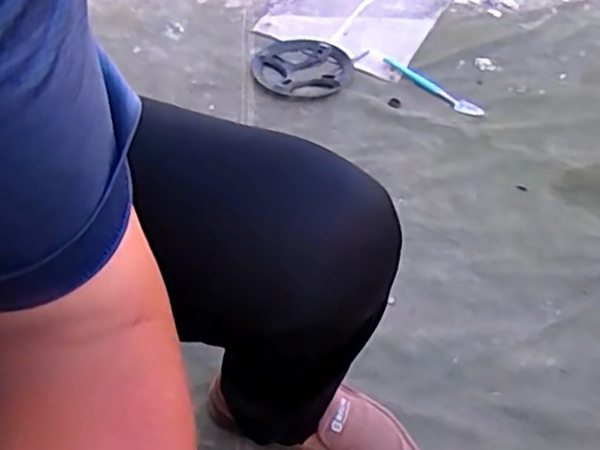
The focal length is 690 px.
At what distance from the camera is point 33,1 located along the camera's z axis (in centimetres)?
19.4

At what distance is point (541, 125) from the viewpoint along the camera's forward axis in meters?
1.165

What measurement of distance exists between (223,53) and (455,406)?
2.494 ft

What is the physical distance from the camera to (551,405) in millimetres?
847

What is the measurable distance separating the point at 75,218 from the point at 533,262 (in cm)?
84.8

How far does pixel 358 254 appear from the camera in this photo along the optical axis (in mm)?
430

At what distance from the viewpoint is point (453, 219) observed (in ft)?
3.368

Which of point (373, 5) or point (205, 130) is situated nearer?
point (205, 130)

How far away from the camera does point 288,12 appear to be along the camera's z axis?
4.450ft

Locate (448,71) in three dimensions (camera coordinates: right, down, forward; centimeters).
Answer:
(26.7, -27.6, 123.8)

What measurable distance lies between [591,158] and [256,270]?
0.846 m

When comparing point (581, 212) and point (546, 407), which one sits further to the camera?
point (581, 212)

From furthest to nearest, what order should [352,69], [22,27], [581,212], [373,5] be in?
[373,5] > [352,69] > [581,212] > [22,27]

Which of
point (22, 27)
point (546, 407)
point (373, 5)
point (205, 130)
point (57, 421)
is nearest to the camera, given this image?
point (22, 27)

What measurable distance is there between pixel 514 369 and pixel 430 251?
0.653ft

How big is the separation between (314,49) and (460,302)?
1.908 ft

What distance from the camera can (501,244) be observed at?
3.272ft

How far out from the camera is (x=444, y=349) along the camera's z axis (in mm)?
884

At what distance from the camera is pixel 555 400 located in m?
0.852

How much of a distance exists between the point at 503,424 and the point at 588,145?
0.534 meters

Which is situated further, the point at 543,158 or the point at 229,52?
the point at 229,52

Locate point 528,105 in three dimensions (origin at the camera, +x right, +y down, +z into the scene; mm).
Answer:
(399, -210, 1214)

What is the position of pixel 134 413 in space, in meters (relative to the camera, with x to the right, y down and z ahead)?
(-0.066, 0.075, 0.275)
